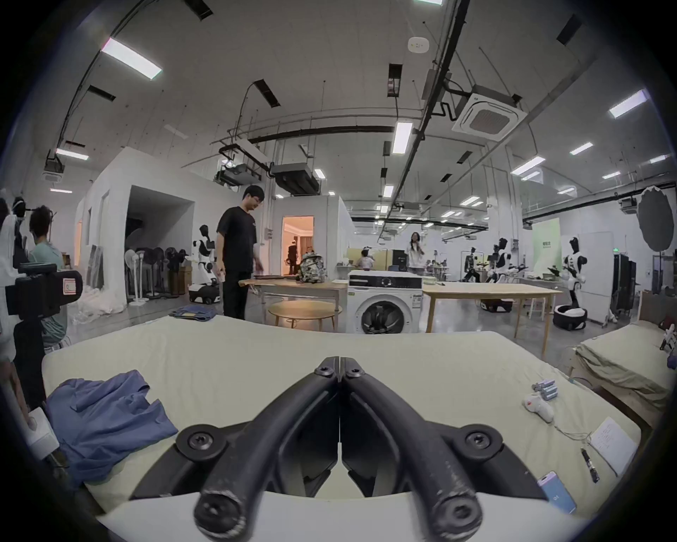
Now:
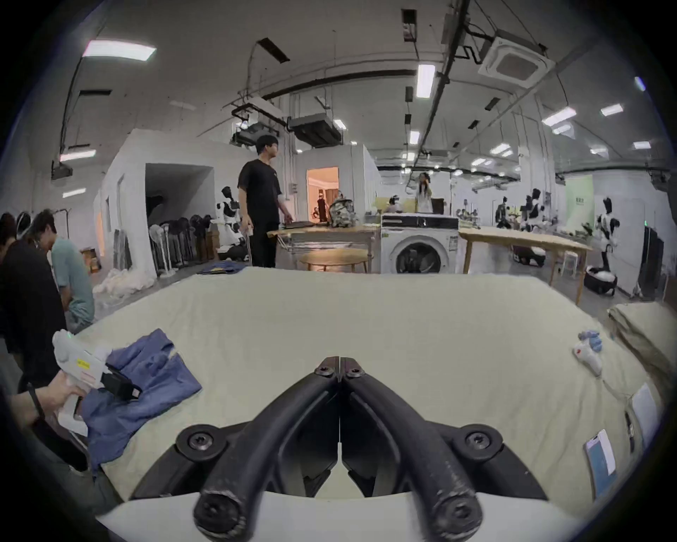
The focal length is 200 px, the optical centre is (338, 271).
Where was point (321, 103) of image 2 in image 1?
[304, 152]
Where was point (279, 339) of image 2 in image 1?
[247, 393]
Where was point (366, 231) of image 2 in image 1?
[334, 288]
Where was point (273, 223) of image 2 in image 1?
[246, 273]
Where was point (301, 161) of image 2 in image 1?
[279, 208]
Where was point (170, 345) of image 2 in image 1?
[147, 387]
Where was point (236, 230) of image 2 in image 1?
[209, 270]
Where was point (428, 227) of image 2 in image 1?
[392, 287]
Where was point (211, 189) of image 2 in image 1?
[189, 224]
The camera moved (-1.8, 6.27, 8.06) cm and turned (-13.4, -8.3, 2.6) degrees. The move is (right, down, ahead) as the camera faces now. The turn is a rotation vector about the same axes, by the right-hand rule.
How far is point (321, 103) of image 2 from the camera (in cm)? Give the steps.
Same point in image 1: (304, 152)
Lens distortion: too large to triangulate
Depth by eye ≈ 592.1 cm
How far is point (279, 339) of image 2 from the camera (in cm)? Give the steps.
Same point in image 1: (247, 393)
Lens distortion: too large to triangulate
Depth by eye ≈ 50.0 cm
